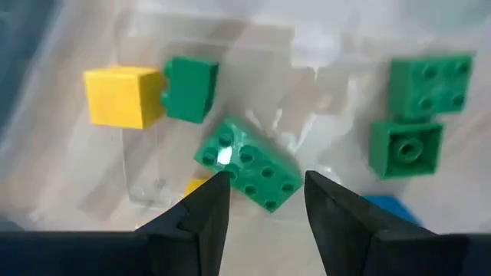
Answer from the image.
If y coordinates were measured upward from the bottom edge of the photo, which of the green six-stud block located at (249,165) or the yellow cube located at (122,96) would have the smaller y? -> The green six-stud block
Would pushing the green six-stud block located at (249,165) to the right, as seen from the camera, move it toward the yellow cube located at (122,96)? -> No
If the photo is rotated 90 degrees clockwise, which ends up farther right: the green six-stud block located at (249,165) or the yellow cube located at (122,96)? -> The yellow cube
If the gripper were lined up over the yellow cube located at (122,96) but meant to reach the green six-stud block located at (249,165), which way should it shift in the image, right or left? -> Right
